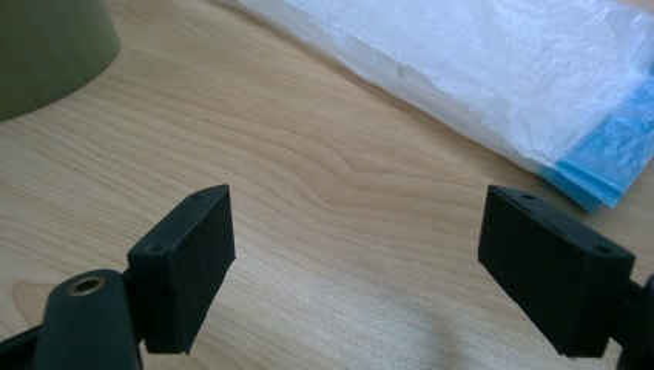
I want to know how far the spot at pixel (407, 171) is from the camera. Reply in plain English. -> Approximately 172 millimeters.
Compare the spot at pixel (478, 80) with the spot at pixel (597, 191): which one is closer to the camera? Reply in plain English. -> That's the spot at pixel (597, 191).
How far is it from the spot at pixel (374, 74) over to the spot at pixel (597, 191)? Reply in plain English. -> Straight line: 136 millimeters.
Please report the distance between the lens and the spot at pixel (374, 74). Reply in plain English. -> It's 217 millimeters away.
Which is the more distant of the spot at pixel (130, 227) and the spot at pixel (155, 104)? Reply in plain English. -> The spot at pixel (155, 104).
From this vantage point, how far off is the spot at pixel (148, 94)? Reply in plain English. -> Depth: 232 millimeters.
